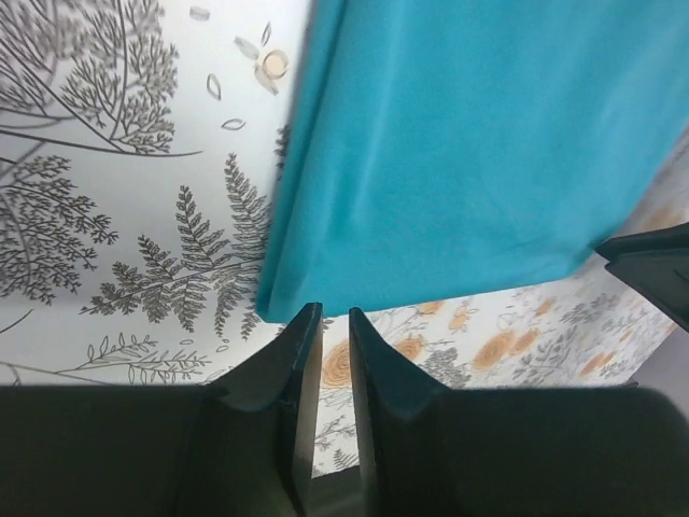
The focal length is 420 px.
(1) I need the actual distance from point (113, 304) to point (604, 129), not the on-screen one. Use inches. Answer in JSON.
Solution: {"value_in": 9}
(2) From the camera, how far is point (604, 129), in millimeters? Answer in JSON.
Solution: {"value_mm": 215}
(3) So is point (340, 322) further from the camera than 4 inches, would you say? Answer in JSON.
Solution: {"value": true}
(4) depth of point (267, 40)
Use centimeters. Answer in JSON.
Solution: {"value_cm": 12}
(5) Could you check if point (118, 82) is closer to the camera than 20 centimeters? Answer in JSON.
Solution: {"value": true}
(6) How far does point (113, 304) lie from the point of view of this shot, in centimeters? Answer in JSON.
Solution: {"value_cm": 14}
